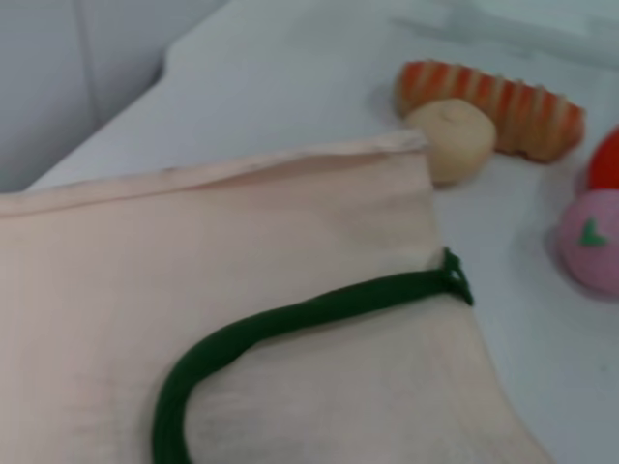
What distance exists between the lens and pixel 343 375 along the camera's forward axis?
278 millimetres

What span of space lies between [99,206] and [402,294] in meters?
0.175

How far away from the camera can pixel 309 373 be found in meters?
0.277

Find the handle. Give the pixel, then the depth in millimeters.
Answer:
(291, 320), 292 millimeters

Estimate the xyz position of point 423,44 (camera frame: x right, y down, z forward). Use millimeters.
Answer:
(109, -173, 538)

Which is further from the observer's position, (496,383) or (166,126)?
(166,126)

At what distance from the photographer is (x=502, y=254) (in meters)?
0.362

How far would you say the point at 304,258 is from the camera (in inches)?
12.67

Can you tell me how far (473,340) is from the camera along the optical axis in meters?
0.313

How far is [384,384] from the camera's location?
27.9 centimetres

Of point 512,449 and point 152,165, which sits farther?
point 152,165

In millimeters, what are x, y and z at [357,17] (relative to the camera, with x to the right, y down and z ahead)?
(52, -207, 565)

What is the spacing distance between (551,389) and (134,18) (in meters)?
0.369

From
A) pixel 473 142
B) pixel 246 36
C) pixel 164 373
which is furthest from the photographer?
pixel 246 36

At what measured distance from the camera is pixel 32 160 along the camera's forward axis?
1.296ft

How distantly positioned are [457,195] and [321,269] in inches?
5.11

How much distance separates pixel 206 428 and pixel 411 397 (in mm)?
95

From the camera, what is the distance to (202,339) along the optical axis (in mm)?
280
